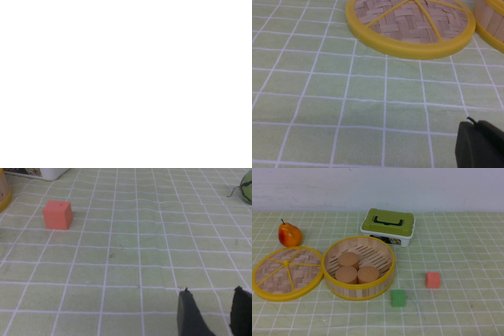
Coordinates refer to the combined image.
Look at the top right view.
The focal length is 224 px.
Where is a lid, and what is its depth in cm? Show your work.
Pixel: (410, 23)
Opposite edges: (347, 24), (475, 24)
Size in pixels = 475 - 347 = 128 px
Real size ≈ 20.8 cm
Distance = focal length · real size / size in pixels = 224 · 20.8 / 128 = 36.4 cm
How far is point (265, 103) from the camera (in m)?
0.24
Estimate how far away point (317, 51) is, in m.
0.31
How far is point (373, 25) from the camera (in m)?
0.34
